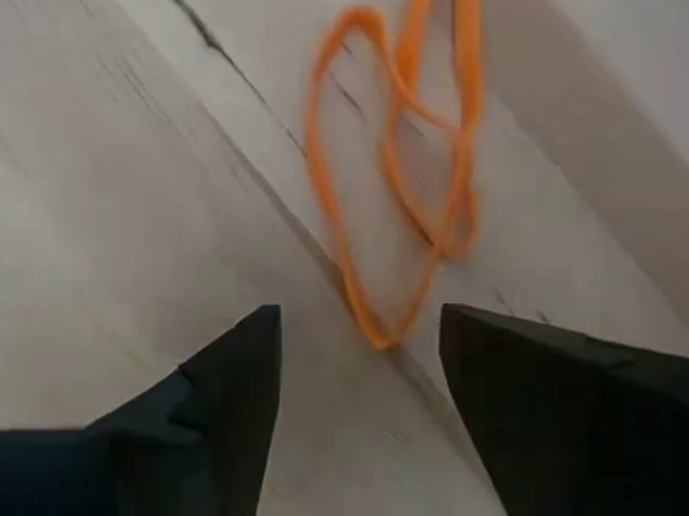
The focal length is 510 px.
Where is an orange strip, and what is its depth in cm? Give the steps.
Pixel: (360, 17)
Endpoints: (307, 151), (472, 151)
Apparent span = 472 − 307 = 165 px
Real span ≈ 4.0 cm
Distance from the camera = focal length × real span / apparent span = 510 × 4.0 / 165 = 12.4 cm
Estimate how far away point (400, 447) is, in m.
0.116
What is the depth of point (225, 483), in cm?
6.8
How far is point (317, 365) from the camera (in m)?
0.116
